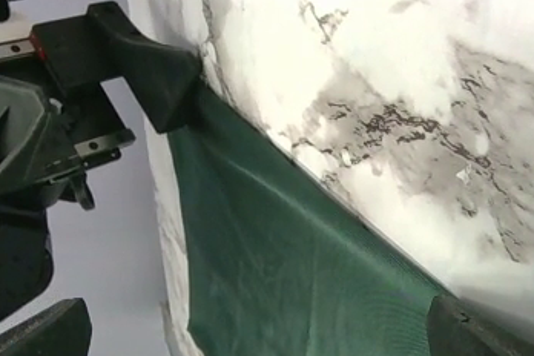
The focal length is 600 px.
The marble at (511, 56) lies to the gripper's right.
Along where the gripper points, the separation between its tips and the marble at (511, 56) is 16 mm.
